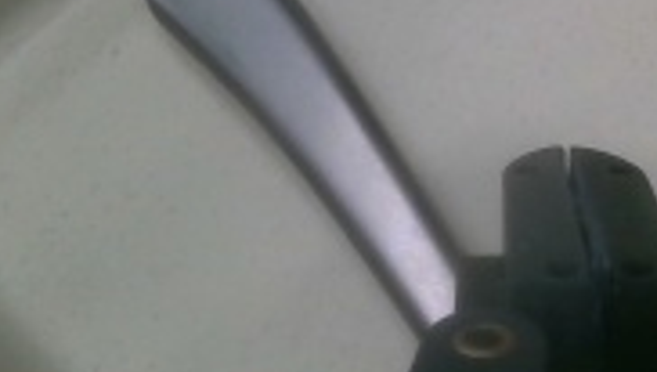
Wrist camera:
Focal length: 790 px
distance camera point <265, 352>
Give it in cm. Number only.
12.0
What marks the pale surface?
Faint small specks.
Estimate depth: point <601, 88>. Give it in cm. Number only.
11.7
Distance of the spoon handle seen at <301, 120> from the lens? Give it in cm. Number only.
12.4
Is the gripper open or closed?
It looks closed.
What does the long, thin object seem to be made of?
It seems to be made of shiny metal.
How far is the spoon handle seen at <301, 120> to point <196, 251>? Give it in cm. Number only.
2.5
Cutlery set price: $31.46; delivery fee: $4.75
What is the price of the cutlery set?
$31.46
